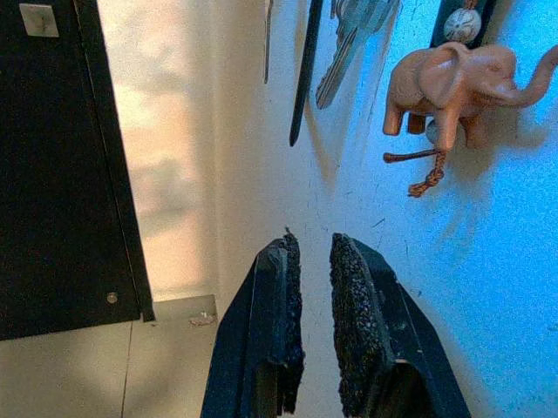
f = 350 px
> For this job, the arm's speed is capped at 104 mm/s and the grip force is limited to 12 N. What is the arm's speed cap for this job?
104 mm/s
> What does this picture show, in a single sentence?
An open gripper is near a wall where keys and a brown elephant charm are hanging, with a dark door off to the left.
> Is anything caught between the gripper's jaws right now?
No, nothing
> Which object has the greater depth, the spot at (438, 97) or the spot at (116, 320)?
spot at (116, 320)
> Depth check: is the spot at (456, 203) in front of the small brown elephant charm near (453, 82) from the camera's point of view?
No.
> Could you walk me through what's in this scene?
A dark gripper with two open jaws faces a pale wall that looks bright blue on the right side. Keys and a brown elephant charm with a bead and cord hang on the wall at the top right. On the left there is a dark door above a light tiled floor, with warm light on the wall beside it.
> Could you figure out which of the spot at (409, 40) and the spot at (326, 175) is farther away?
spot at (326, 175)
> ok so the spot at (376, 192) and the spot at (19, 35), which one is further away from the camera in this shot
spot at (19, 35)
